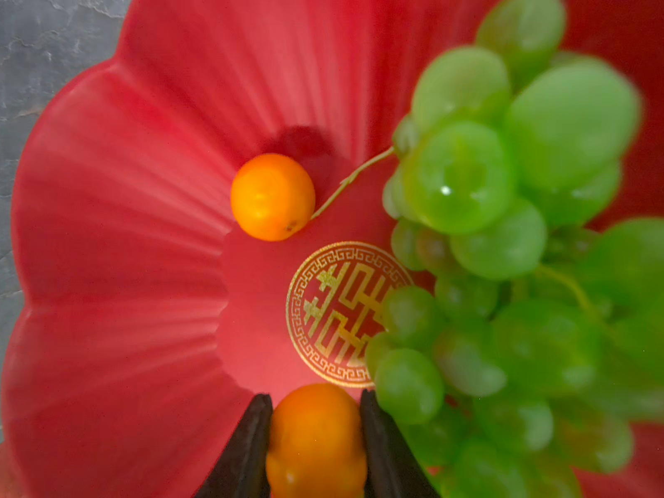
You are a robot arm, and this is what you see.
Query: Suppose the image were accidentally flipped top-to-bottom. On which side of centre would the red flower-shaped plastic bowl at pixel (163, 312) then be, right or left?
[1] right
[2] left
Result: 2
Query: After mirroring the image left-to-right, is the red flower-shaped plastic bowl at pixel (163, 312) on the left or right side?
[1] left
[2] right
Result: 2
